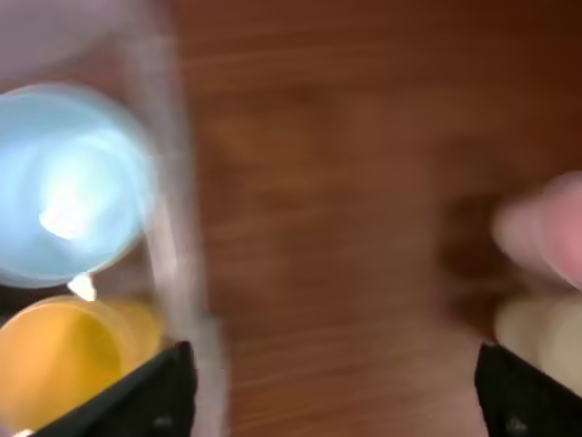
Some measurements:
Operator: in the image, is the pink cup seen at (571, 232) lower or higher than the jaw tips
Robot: In the image, the pink cup seen at (571, 232) appears higher than the jaw tips.
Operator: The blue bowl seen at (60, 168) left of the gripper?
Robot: Yes.
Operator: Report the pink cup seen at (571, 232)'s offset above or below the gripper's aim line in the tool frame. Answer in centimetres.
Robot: You'd move 5.4 centimetres down.
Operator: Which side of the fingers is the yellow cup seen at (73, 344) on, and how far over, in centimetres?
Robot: I'd say 14.9 centimetres left.
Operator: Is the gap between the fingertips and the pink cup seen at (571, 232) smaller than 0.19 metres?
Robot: No.
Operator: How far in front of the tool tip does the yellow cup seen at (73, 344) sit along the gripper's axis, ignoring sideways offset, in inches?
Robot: It's 3.6 inches.
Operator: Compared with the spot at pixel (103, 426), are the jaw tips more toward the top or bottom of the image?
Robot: The jaw tips are closer to the top edge than the spot at pixel (103, 426).
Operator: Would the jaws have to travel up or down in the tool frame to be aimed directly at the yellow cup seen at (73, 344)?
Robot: Go down.
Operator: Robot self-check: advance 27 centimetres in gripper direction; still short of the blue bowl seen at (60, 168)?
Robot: No.
